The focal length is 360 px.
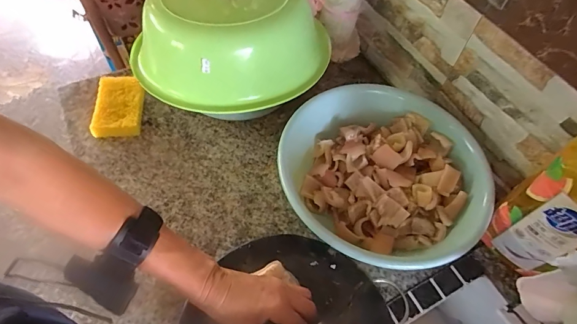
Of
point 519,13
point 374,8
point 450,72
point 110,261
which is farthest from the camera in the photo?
point 374,8

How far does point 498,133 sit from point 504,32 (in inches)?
5.72

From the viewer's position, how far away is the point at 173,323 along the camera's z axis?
1.506 ft

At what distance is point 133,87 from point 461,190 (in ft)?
1.863

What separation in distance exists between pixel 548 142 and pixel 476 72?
0.136m

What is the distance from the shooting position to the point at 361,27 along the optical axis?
0.737 metres

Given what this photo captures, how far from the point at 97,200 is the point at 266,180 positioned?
286 mm

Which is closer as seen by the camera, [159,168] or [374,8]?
[159,168]

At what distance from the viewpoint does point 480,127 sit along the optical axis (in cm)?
55.6

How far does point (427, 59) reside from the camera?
0.606 meters

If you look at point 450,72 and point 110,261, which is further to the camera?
point 450,72

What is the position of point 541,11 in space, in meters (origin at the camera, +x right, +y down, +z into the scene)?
(0.294, -0.176, 0.415)

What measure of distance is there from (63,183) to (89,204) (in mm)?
30

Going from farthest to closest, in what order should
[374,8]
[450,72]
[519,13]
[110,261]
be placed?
[374,8], [450,72], [519,13], [110,261]

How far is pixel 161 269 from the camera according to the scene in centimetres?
36.3

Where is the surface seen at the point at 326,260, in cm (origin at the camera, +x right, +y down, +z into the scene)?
(5.0, 13.2, 47.6)

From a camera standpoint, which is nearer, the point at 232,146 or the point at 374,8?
the point at 232,146

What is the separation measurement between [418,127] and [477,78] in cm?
10.9

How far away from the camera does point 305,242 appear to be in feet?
1.605

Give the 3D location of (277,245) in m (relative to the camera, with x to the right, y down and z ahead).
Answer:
(-0.015, 0.114, 0.483)

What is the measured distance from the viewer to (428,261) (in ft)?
1.397

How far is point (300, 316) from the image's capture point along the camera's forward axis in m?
0.384

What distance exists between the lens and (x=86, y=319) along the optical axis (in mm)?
441
